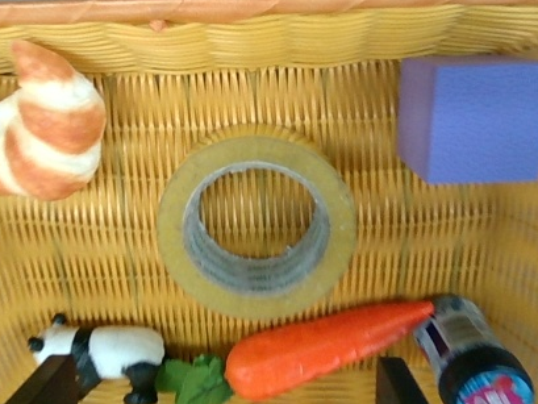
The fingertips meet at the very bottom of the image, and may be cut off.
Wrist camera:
Must the end effector translate rightward to align with the basket at pixel (304,62)?
Answer: yes
Estimate the straight-line distance from the gripper tips to the tape at pixel (237,286). Answer in cm. Number only.
Answer: 14.1
Still short of the basket at pixel (304,62) after the jaws advance 8 centimetres straight ahead?
Answer: yes
How big a vertical shift, in the gripper's own frame, aims the gripper at the basket at pixel (304,62) (cm)?
Answer: up by 12.8
